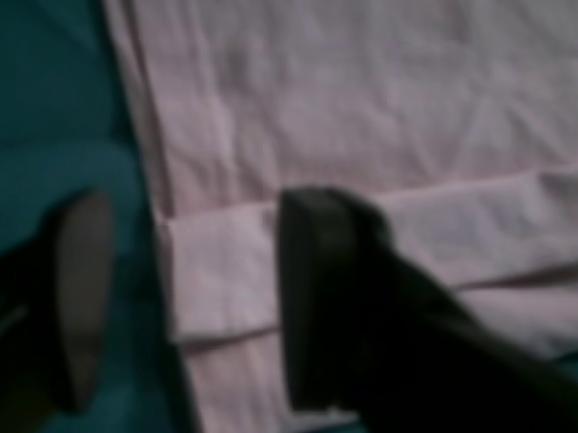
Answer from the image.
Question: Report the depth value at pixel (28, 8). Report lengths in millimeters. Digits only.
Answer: 197

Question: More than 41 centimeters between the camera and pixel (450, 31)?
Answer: No

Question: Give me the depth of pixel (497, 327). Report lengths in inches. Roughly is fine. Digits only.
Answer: 9

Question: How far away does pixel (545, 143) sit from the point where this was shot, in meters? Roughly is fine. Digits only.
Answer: 0.26

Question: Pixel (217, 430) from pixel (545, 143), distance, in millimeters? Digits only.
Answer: 193

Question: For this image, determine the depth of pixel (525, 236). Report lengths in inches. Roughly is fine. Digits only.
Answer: 9

